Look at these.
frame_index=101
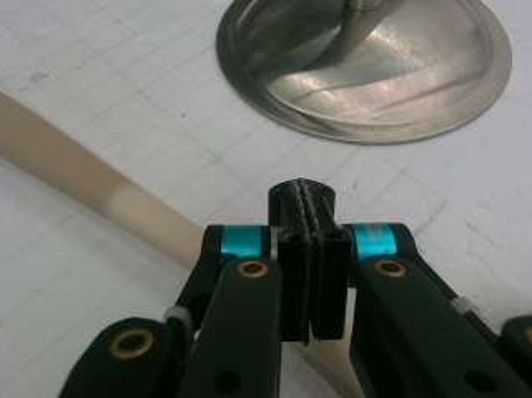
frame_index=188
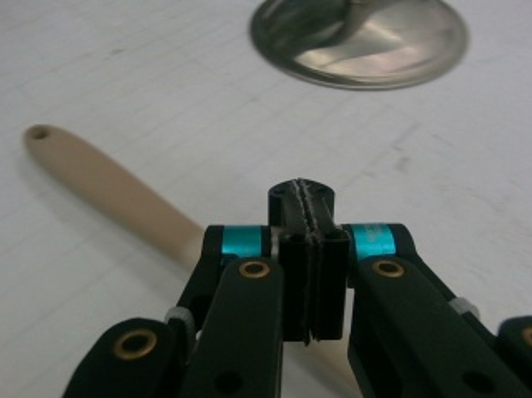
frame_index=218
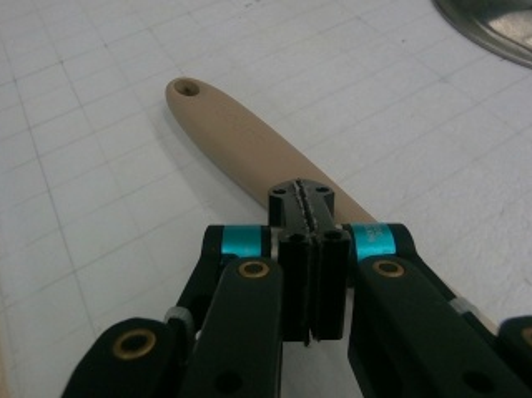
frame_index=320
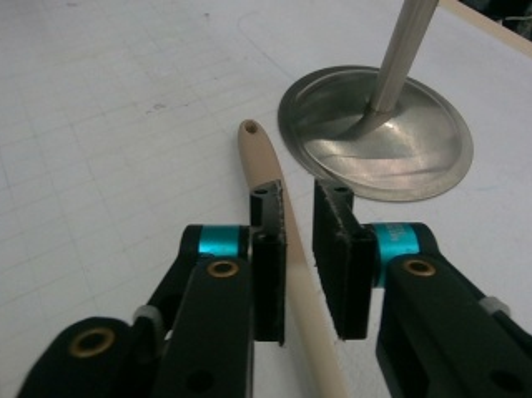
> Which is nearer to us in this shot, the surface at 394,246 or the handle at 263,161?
the surface at 394,246
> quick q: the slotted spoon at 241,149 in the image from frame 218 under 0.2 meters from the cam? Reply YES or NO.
YES
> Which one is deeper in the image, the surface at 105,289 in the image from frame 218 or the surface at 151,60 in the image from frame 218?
the surface at 151,60 in the image from frame 218
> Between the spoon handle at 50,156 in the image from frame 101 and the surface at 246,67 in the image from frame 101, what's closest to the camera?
the spoon handle at 50,156 in the image from frame 101
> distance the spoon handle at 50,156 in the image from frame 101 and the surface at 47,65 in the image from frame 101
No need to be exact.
0.07 meters
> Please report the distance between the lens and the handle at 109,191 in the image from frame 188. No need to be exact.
0.16 meters
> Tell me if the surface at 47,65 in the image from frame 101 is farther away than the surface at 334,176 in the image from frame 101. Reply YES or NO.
YES
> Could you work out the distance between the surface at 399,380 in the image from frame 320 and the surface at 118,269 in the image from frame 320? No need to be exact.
0.17 meters
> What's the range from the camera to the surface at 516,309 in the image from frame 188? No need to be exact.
0.13 meters
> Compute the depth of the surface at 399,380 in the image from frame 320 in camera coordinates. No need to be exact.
0.07 meters
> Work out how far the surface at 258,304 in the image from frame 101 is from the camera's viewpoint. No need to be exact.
0.06 meters
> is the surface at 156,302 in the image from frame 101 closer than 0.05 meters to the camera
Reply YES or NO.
NO
